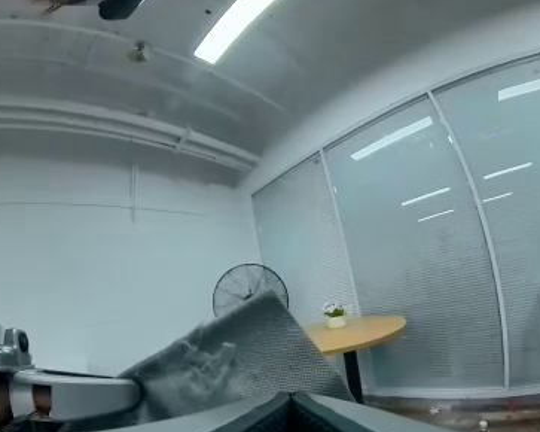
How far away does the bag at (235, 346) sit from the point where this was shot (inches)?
About 6.1 inches.
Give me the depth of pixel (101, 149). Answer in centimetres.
About 220.8 centimetres.
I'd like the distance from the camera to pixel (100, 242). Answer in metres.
About 1.834 metres.
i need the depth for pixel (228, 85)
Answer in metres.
About 2.704 metres.
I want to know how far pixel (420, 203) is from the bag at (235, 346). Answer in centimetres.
About 180.6 centimetres.
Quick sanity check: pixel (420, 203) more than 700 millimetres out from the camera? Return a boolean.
True
